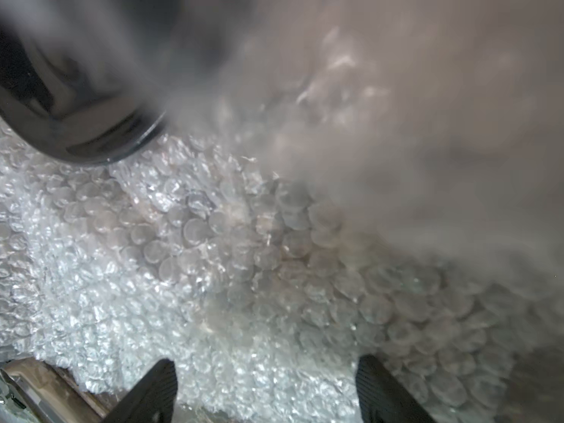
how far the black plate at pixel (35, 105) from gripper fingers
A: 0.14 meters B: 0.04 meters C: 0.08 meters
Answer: A
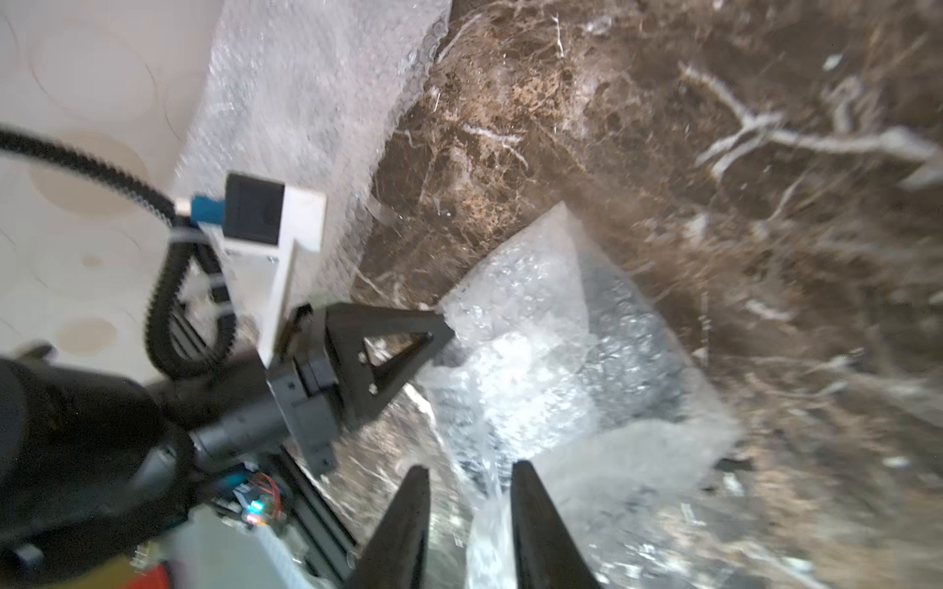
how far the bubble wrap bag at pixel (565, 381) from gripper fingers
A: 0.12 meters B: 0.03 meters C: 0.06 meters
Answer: A
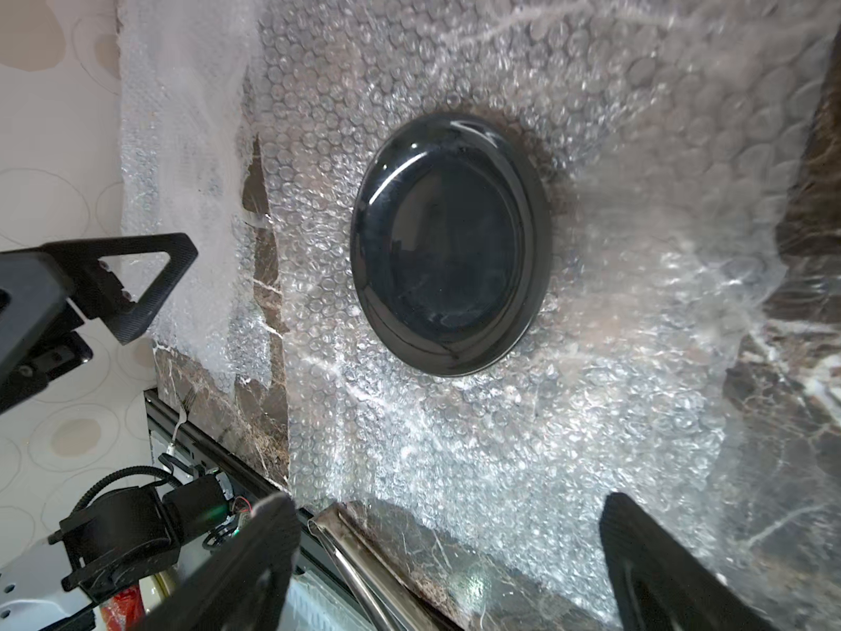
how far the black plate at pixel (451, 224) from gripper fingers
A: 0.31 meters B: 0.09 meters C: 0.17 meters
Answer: C
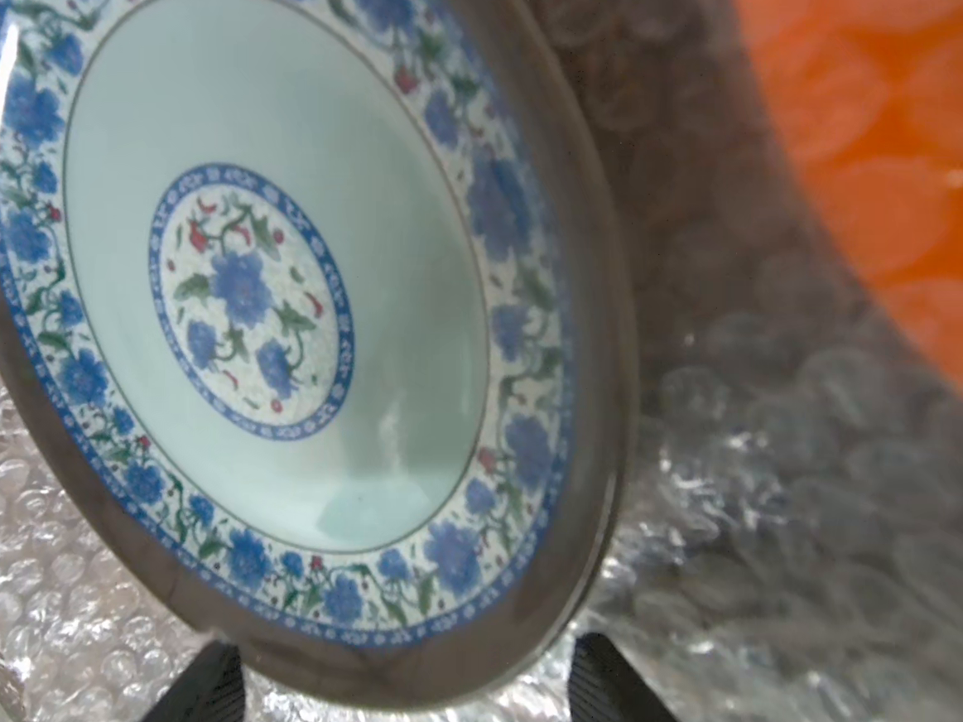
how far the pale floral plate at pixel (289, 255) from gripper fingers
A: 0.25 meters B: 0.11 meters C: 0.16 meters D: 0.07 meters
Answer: D
